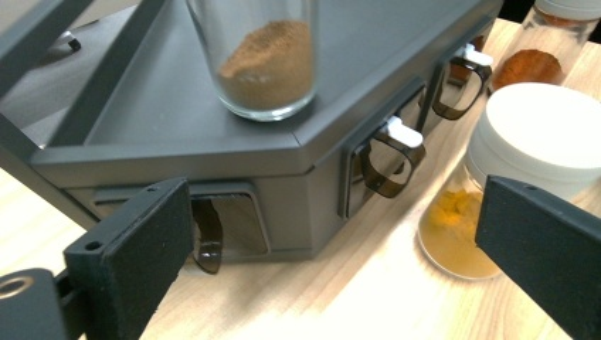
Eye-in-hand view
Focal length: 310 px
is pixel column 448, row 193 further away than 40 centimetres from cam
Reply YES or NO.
NO
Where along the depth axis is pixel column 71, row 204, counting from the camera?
It's about 15.3 centimetres away.
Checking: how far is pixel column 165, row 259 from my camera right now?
7.6 centimetres, roughly.
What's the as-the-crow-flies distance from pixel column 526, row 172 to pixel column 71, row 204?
I get 21.8 centimetres.
